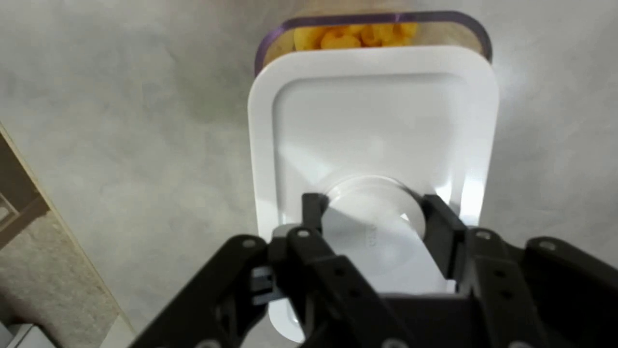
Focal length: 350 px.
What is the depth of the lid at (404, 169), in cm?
16.6
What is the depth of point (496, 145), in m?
0.33
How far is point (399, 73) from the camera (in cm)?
14.8
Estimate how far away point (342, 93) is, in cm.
15.6
